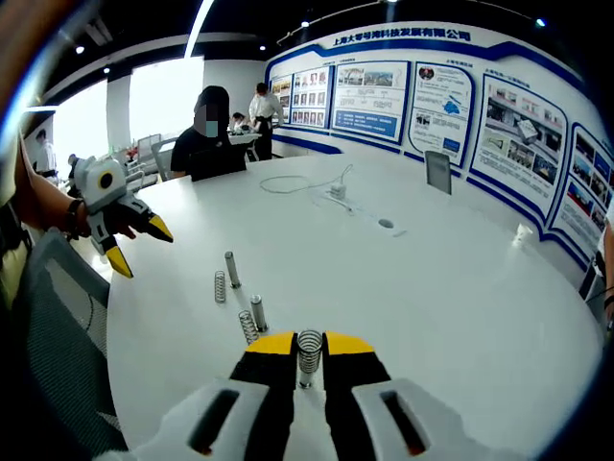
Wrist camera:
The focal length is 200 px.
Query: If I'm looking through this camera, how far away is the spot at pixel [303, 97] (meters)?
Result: 2.934 meters.
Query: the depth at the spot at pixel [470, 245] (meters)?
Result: Maybe 0.415 meters.
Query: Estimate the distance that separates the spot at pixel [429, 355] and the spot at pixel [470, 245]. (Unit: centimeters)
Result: Estimated: 37.9 centimeters.
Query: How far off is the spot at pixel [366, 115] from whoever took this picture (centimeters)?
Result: 216.0 centimeters or so.
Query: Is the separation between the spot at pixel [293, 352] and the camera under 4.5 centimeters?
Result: no
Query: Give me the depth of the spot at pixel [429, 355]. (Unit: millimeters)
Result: That's 189 millimeters.
